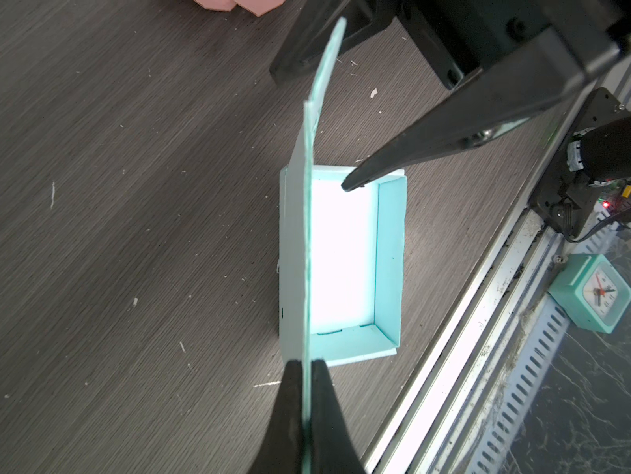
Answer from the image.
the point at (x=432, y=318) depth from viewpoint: 300mm
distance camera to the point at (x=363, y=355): 240mm
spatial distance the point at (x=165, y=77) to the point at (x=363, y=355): 314mm
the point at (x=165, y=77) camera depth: 255mm
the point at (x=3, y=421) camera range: 211mm
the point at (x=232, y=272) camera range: 257mm
